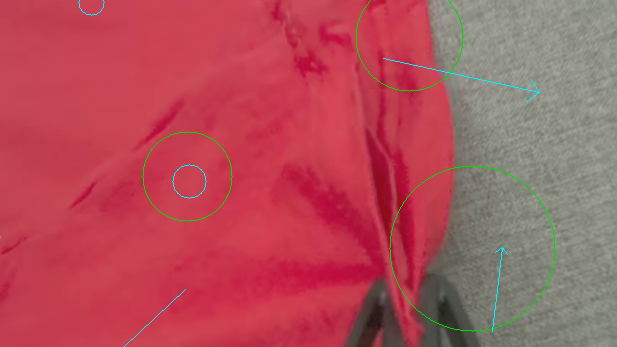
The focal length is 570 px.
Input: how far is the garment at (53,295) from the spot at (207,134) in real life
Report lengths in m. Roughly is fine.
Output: 0.06
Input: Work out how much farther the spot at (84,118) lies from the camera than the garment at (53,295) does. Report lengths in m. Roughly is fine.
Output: 0.04
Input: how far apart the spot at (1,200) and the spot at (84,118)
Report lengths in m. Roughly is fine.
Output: 0.04
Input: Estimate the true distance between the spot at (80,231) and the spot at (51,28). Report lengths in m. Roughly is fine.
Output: 0.10
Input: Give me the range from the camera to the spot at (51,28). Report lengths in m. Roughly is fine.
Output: 0.24
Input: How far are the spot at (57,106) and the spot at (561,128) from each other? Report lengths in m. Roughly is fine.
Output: 0.17
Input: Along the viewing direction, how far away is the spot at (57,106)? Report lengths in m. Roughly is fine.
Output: 0.21
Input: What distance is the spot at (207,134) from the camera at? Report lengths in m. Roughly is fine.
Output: 0.16
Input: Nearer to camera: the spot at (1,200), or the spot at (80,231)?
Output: spot at (80,231)
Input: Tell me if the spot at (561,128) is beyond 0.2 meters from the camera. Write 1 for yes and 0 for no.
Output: 0
